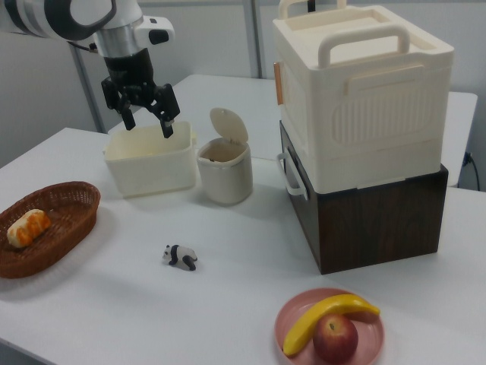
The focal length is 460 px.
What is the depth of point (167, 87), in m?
0.796
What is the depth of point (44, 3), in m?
0.609
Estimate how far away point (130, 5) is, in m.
0.714
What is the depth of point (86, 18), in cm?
64.1
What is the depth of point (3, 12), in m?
0.662
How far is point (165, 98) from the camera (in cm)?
79.2
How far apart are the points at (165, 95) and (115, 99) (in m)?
0.144
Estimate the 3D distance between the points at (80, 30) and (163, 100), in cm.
18.9
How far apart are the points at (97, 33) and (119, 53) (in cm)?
4.4
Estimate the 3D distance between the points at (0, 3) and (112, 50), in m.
0.164
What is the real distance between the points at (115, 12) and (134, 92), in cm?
15.3
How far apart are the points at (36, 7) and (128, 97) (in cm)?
23.5
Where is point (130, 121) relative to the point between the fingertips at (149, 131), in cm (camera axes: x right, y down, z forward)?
-3.9, -2.2, 1.0
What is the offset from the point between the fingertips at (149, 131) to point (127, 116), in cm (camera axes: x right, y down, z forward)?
-4.2, -2.9, 0.0
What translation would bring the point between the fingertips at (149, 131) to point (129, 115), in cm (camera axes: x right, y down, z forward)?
-4.0, -3.2, 0.3
